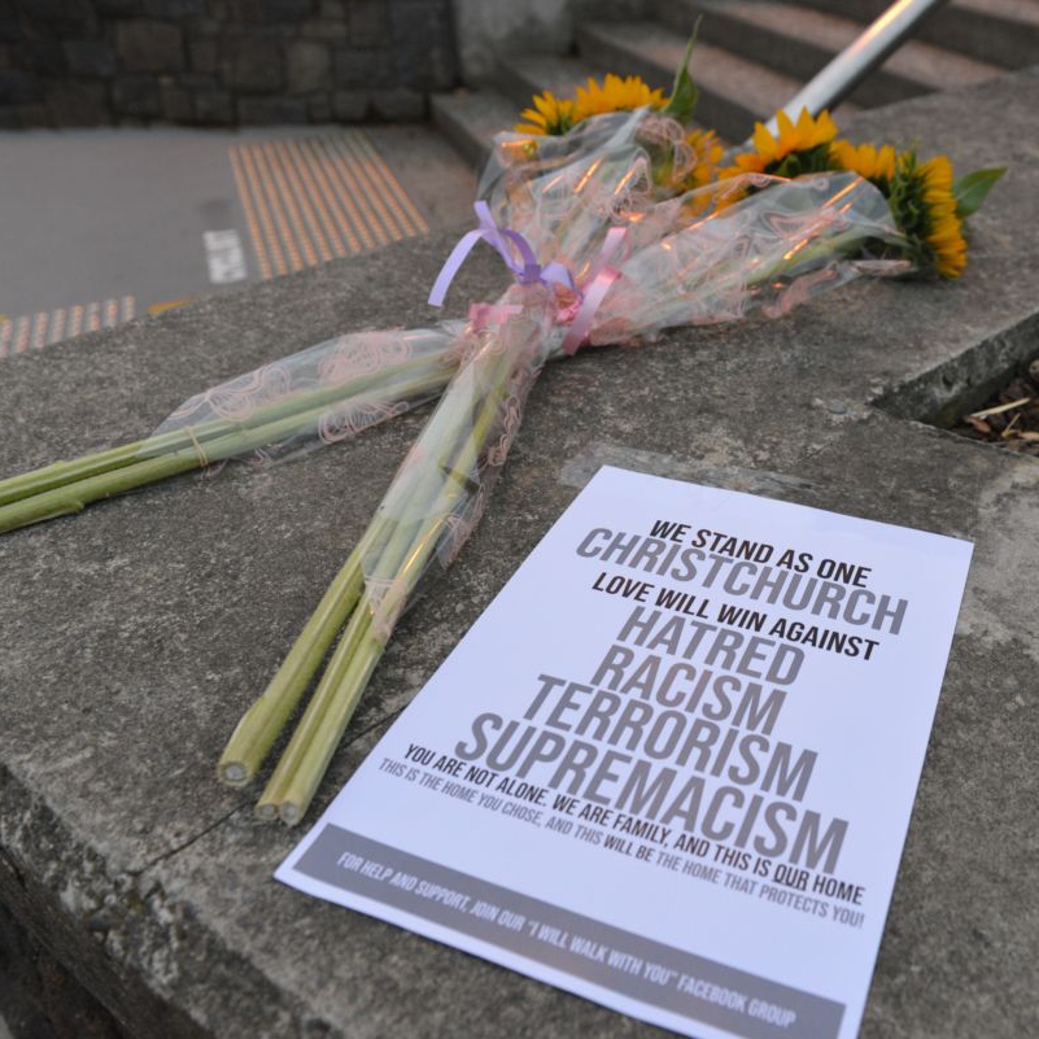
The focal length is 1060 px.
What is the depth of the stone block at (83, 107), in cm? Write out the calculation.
Edge pixels: (47, 104), (109, 104)
Physical size: about 23.9 cm
Size in the image = 109 - 47 = 62 px
Distance from the camera = focal length * physical size / size in the image = 1060 * 23.9 / 62 = 408.6 cm
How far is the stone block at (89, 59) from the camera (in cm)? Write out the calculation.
Edge pixels: (63, 59), (115, 59)
Physical size: about 19.9 cm
Size in the image = 115 - 63 = 52 px
Distance from the camera = focal length * physical size / size in the image = 1060 * 19.9 / 52 = 405.7 cm
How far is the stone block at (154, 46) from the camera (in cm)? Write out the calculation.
Edge pixels: (115, 46), (183, 46)
Physical size: about 26.1 cm
Size in the image = 183 - 115 = 68 px
Distance from the camera = focal length * physical size / size in the image = 1060 * 26.1 / 68 = 406.9 cm
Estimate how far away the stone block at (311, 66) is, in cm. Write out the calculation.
Edge pixels: (308, 41), (308, 91)
Physical size: about 20.1 cm
Size in the image = 91 - 41 = 50 px
Distance from the camera = focal length * physical size / size in the image = 1060 * 20.1 / 50 = 426.1 cm
